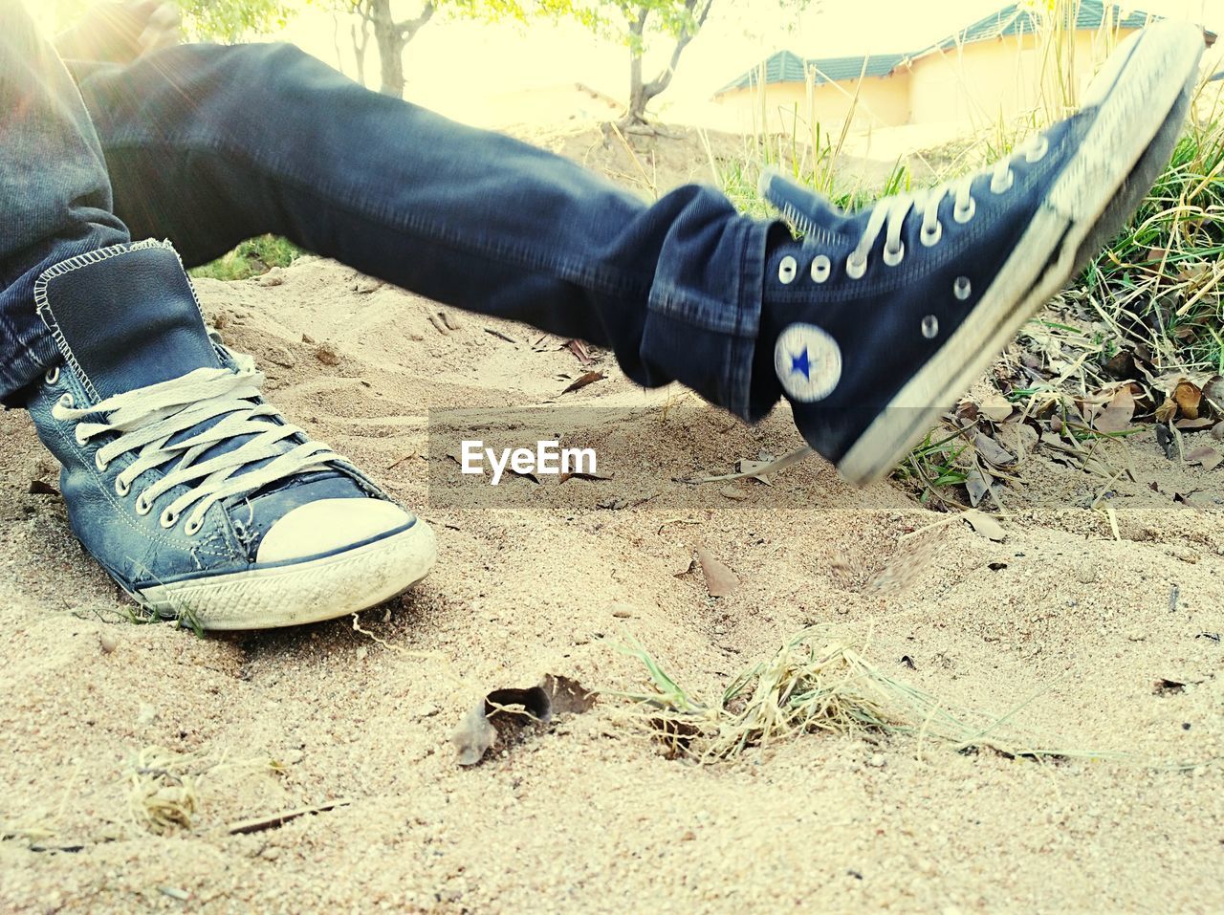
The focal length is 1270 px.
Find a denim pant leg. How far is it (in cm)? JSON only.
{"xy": [432, 211], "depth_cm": 67.1}
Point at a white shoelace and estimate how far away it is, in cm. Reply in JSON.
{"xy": [182, 415], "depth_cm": 70.0}
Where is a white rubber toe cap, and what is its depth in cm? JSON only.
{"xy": [328, 528], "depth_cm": 65.4}
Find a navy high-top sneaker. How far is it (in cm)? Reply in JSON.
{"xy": [957, 261], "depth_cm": 58.6}
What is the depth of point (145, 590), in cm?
67.5
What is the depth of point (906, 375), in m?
0.60
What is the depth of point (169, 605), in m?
0.67
